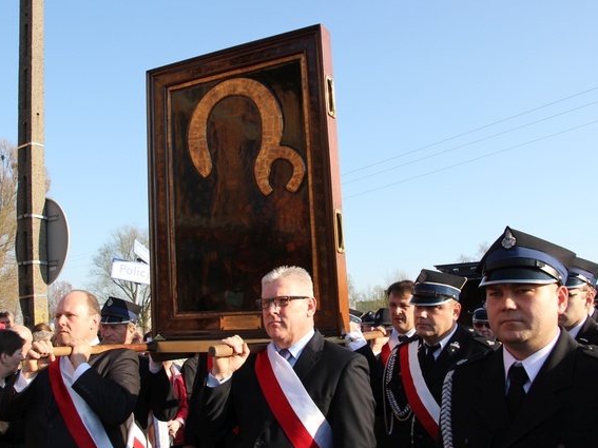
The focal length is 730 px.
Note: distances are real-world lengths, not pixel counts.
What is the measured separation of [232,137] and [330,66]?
0.80m

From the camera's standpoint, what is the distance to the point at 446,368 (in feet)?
14.2

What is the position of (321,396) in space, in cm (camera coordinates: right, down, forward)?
(10, 80, 338)

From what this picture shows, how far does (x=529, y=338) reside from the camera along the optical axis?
8.63 ft

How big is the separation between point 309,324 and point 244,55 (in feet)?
6.58

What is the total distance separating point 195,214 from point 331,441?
208cm

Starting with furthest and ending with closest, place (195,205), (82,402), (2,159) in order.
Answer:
1. (2,159)
2. (195,205)
3. (82,402)

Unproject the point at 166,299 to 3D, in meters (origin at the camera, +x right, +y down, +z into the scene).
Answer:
(-0.91, 0.52, 4.96)

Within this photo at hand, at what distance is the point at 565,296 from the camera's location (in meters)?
2.81

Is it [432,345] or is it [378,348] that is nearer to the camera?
[432,345]

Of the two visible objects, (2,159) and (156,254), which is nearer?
(156,254)

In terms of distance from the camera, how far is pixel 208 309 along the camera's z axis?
15.7 ft

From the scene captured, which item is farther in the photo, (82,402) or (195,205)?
(195,205)

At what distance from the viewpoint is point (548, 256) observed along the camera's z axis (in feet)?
9.06

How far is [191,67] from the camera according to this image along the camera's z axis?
5.03 metres

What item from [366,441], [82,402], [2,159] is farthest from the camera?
[2,159]

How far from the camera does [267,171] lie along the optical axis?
15.2 ft

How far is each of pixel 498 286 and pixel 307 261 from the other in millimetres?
1783

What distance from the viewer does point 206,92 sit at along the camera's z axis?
4.95 m

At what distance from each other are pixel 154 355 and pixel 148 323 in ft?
84.0

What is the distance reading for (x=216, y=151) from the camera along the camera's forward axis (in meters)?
4.89

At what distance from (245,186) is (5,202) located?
2723 cm

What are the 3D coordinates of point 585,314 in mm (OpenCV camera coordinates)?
(1904, 603, 4919)
